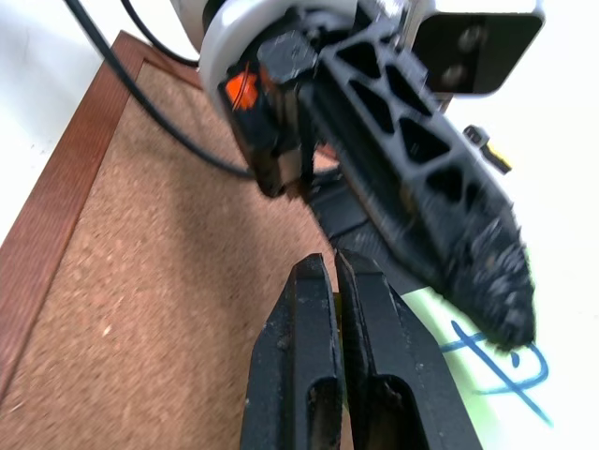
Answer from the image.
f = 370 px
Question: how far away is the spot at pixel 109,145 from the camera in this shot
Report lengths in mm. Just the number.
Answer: 164

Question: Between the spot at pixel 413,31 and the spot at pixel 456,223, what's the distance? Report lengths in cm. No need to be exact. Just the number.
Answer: 6

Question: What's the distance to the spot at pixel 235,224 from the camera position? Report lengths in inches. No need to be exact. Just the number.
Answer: 7

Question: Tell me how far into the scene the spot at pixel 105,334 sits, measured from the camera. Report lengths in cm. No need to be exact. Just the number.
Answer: 12

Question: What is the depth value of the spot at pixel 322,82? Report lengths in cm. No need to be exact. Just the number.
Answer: 9

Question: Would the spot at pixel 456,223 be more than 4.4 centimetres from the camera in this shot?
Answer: yes

